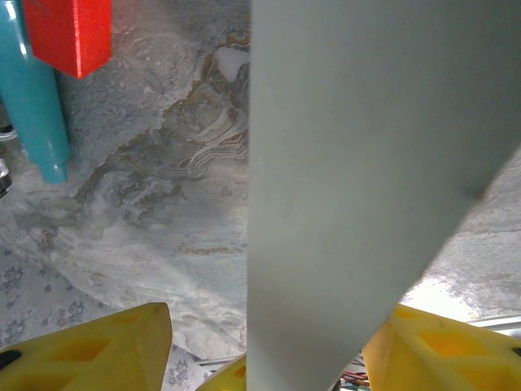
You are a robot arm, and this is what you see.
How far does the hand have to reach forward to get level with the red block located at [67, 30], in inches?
~4.3 in.
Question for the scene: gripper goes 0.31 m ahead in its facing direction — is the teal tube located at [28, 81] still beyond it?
Nope.
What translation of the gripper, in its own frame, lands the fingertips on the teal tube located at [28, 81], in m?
0.145 m to the left; 0.053 m up; 0.138 m forward.
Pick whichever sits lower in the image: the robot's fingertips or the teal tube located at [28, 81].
The robot's fingertips.
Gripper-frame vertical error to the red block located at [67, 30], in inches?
3.1 in up.
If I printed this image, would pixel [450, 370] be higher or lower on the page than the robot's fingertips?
Lower.
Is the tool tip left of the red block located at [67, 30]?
Nope.
